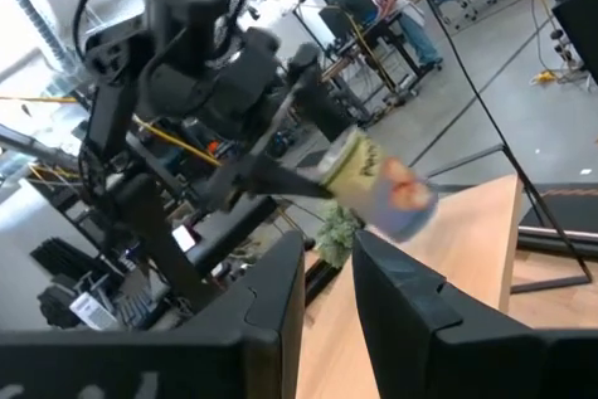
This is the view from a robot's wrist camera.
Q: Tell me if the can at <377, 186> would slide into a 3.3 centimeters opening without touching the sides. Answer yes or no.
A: no
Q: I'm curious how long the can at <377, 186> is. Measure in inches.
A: 4.2 inches
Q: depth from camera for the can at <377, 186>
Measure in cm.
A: 35.5 centimeters
